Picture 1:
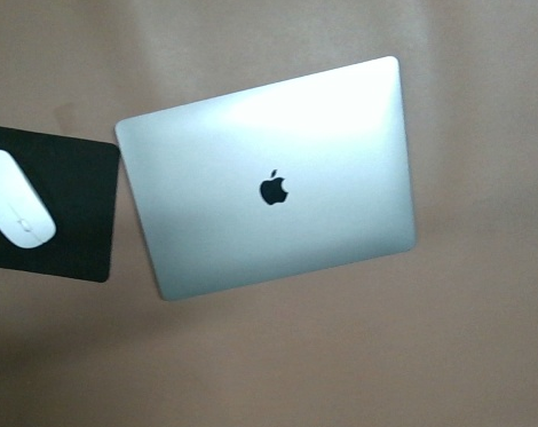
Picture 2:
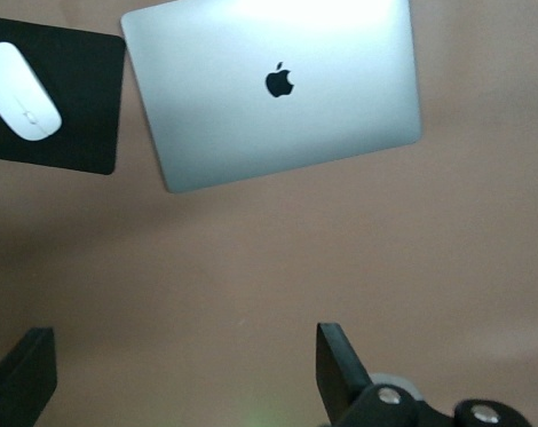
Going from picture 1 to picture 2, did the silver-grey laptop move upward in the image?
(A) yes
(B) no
A
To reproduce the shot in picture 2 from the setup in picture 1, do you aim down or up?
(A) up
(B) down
B
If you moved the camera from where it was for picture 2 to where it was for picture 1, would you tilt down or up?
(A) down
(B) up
B
